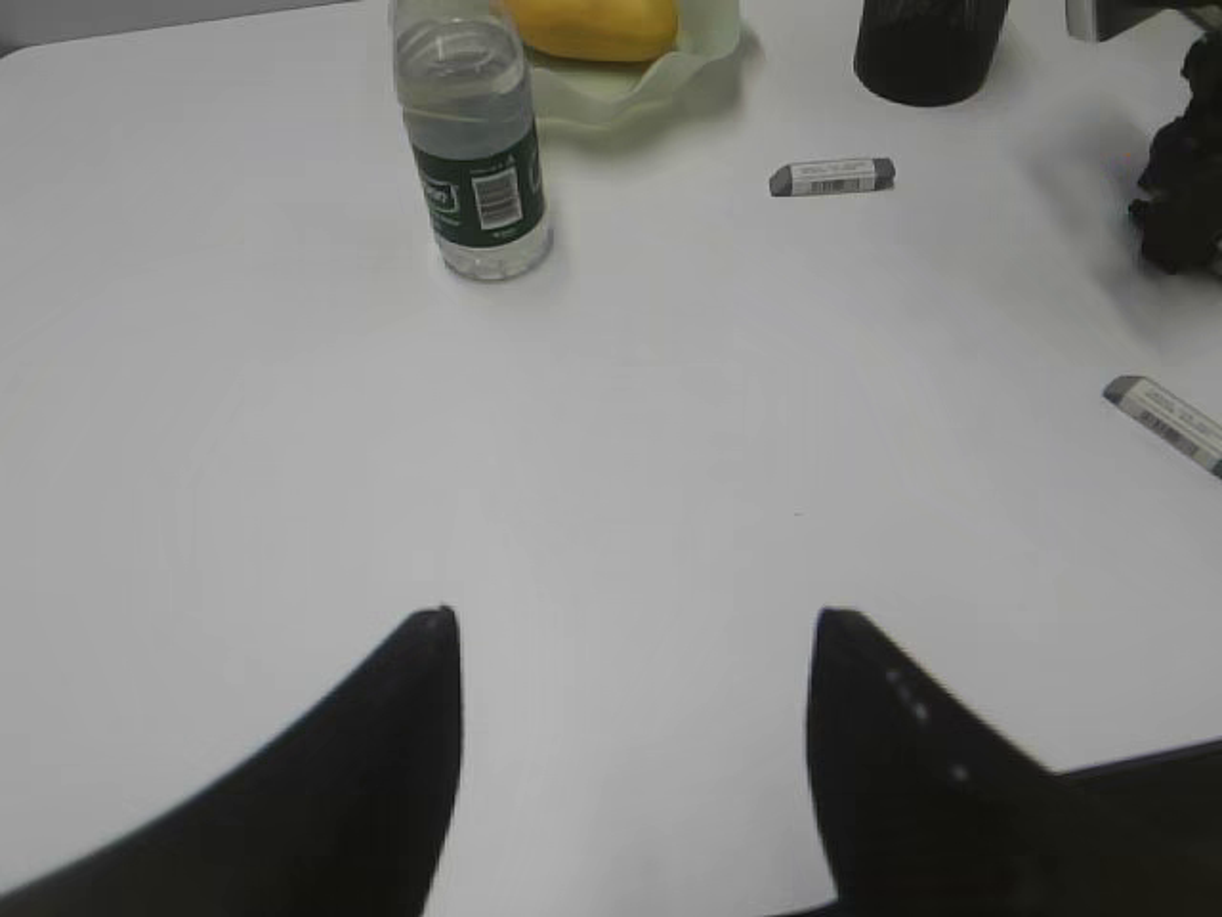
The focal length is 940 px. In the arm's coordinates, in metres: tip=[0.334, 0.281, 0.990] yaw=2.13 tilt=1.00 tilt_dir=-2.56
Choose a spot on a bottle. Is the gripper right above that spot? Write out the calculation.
Bottle: pixel (480, 142)
Where the gripper would land: below the picture
Offset right in the picture ≈ -0.069 m
Offset up in the picture ≈ 0.304 m
Picture right, in the arm's axes = (cos(yaw), sin(yaw)) = (cos(2.13), sin(2.13)) = (-0.531, 0.848)
Picture up, in the arm's axes = (-sin(yaw), cos(yaw)) = (-0.848, -0.531)
Move = offset right * picture right + offset up * picture up = -0.069 * (-0.531, 0.848) + 0.304 * (-0.848, -0.531) = (-0.221, -0.220) m
New position = tip + move = (0.334, 0.281) + (-0.221, -0.220) = (0.113, 0.061) m
Length of the move = sqrt((-0.221)^2 + (-0.220)^2) = 0.312 m
Lined up (within 0.02 m)? 0.312 >= 0.02, so no
